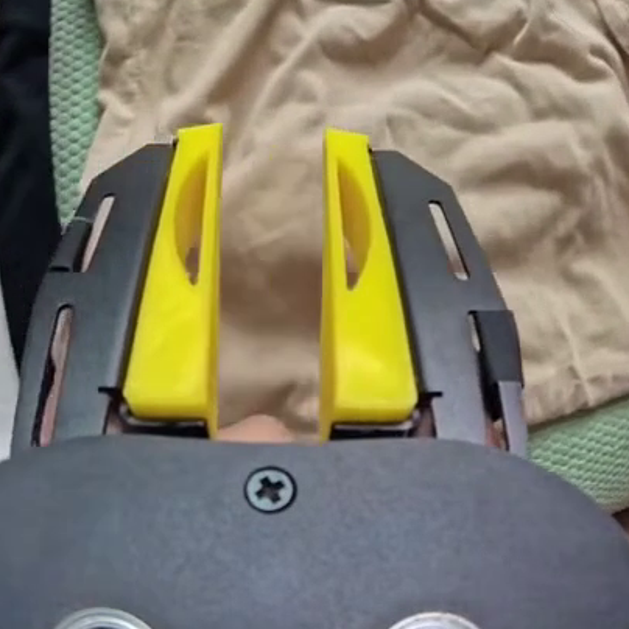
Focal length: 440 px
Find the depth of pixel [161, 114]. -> About 19.9 cm.
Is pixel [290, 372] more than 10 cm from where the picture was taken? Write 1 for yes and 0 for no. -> 1
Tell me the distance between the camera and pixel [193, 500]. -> About 5.6 cm.
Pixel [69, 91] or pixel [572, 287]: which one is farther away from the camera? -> Pixel [572, 287].
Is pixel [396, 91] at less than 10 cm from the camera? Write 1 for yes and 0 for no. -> 0
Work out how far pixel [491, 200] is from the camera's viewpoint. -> About 23.5 cm.
